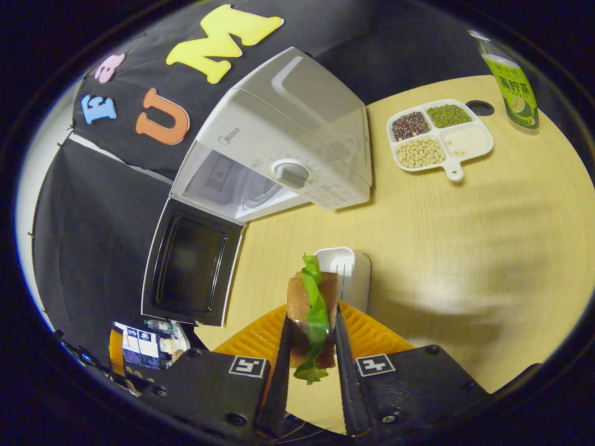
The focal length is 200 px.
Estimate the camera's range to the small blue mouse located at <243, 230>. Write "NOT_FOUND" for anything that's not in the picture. NOT_FOUND
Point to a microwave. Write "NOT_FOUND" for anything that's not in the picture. <279, 142>
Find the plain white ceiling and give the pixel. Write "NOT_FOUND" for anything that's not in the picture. NOT_FOUND
